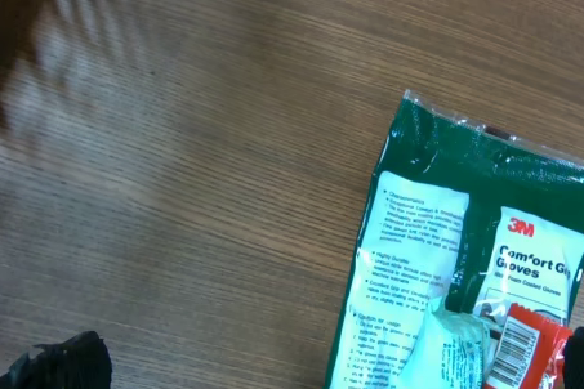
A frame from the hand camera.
Hooking the green packet near 478,227 and towing it leftward across the picture would take it which way, toward the centre or away from the centre?
toward the centre
One statement says the red tube-like pack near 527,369 is right of the image centre; another says it is left. Which should be accepted, the first or the second?
the first
Suppose someone pokes the red tube-like pack so it slides right in the picture; does it go toward the centre or away from the centre of the frame?
away from the centre
If the camera pans left, will the green packet near 478,227 drift toward the middle of the frame?
no
